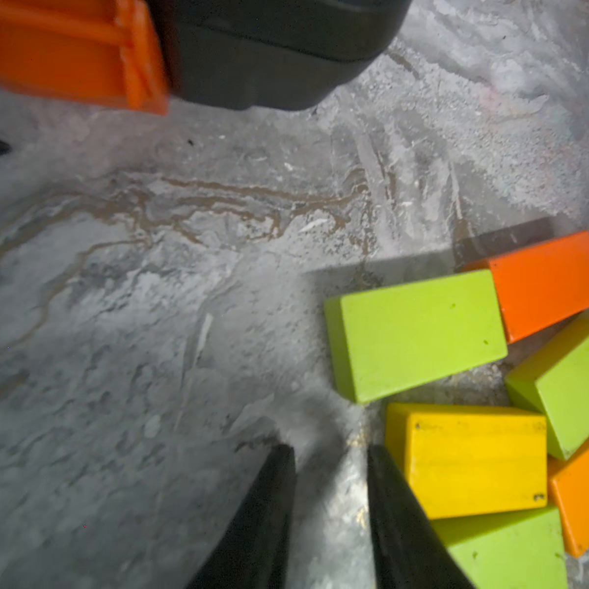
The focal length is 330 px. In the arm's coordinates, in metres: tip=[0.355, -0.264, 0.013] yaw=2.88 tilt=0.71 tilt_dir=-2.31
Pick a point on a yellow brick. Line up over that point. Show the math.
Yellow brick: at (475, 461)
Going straight down, the gripper lands at: (325, 459)
Gap right in the image ≈ 0.043 m
Gap up in the image ≈ -0.001 m
Image right, in the arm's axes = (cos(yaw), sin(yaw)) = (cos(2.88), sin(2.88)) = (-0.966, 0.259)
Image up, in the arm's axes = (-sin(yaw), cos(yaw)) = (-0.259, -0.966)
Move = gap right × image right + gap up × image up = 0.043 × (-0.966, 0.259) + (-0.001) × (-0.259, -0.966) = (-0.041, 0.012) m
Target = tip + move = (0.355, -0.264) + (-0.041, 0.012) = (0.314, -0.252) m
Distance to move = √((-0.041)² + 0.012²) = 0.043 m
Lined up before moving (within 0.02 m)? 0.043 ≥ 0.02, so no
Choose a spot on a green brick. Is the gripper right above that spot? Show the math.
Green brick: at (575, 377)
Going straight down, the gripper lands at: (325, 459)
Gap right in the image ≈ 0.092 m
Gap up in the image ≈ 0.019 m
Image right, in the arm's axes = (cos(yaw), sin(yaw)) = (cos(2.88), sin(2.88)) = (-0.966, 0.259)
Image up, in the arm's axes = (-sin(yaw), cos(yaw)) = (-0.259, -0.966)
Move = gap right × image right + gap up × image up = 0.092 × (-0.966, 0.259) + 0.019 × (-0.259, -0.966) = (-0.094, 0.005) m
Target = tip + move = (0.355, -0.264) + (-0.094, 0.005) = (0.261, -0.259) m
Distance to move = √((-0.094)² + 0.005²) = 0.094 m
Lined up (within 0.02 m)? 0.094 ≥ 0.02, so no
